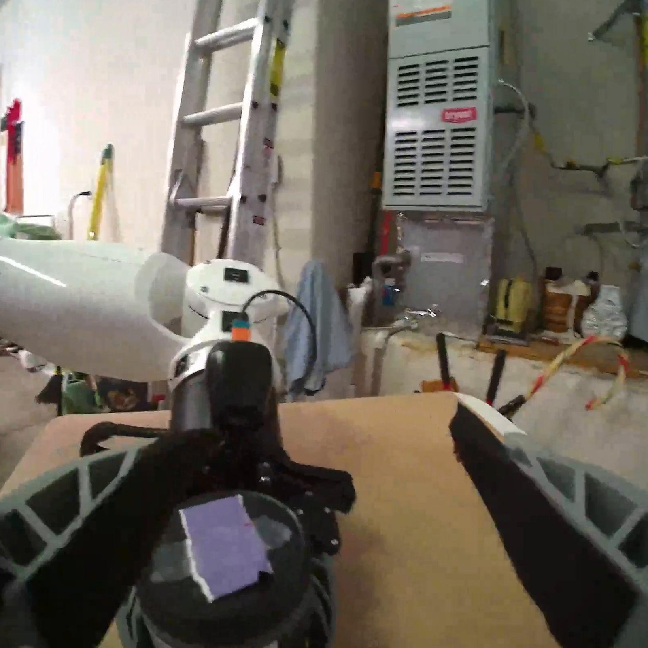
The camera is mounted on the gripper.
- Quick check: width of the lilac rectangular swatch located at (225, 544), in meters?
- 0.03m.
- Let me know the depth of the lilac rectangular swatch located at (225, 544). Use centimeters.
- 14cm.
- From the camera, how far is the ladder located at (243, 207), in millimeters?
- 1216mm.
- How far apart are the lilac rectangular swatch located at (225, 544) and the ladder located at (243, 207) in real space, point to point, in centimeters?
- 120cm.
